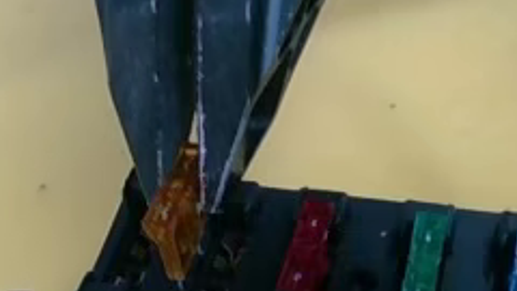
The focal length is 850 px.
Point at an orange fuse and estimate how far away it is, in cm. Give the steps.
Location: (171, 223)
Endpoints: (161, 260), (198, 152)
Size in the image = √((198 - 161)² + (260 - 152)²) = 114 px
Real size ≈ 1.7 cm
Distance = focal length × real size / size in the image = 850 × 1.7 / 114 = 12.7 cm
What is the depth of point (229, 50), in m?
0.112
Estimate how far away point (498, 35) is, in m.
0.210
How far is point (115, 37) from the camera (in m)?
0.119
